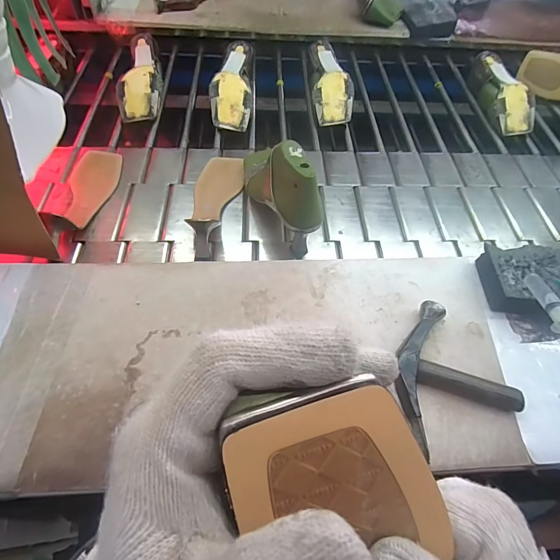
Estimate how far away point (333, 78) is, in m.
0.721
